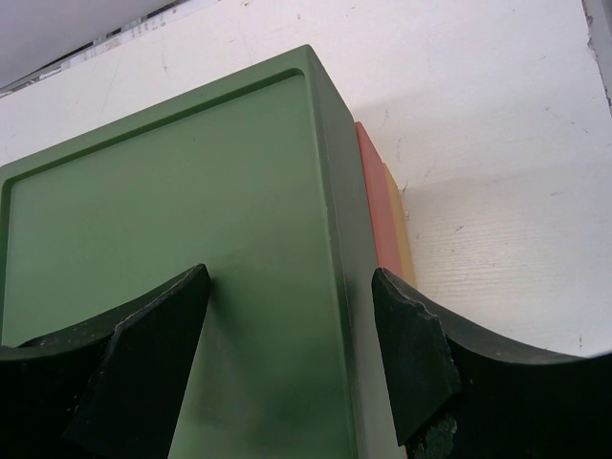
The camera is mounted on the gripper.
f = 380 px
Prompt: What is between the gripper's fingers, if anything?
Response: Part of a green, box-like object.

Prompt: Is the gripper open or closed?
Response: Open, with its fingers apart.

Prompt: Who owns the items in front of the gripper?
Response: Can't tell from the photo.

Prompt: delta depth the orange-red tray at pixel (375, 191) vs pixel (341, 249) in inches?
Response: 3 inches.

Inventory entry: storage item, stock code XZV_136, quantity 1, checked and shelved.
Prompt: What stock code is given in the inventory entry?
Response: The stock code is XZV_136.

